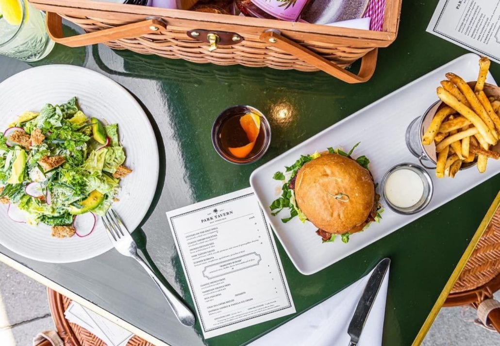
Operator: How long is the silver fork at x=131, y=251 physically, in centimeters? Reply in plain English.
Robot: 20.1 centimeters end to end.
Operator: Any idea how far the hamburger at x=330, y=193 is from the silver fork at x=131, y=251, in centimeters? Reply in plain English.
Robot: I get 29.9 centimeters.
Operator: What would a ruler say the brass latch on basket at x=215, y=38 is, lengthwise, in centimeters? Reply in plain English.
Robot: It comes to about 6.9 centimeters.
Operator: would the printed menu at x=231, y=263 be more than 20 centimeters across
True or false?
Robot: False
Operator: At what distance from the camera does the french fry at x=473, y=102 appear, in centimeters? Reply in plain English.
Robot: Looks like 70.0 centimeters.
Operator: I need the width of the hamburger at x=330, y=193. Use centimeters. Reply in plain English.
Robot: Best guess: 12.2 centimeters.
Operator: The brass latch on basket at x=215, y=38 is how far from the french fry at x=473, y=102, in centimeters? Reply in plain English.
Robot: It comes to 33.4 centimeters.
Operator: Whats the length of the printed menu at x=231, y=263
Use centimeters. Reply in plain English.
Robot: I'd say 19.6 centimeters.
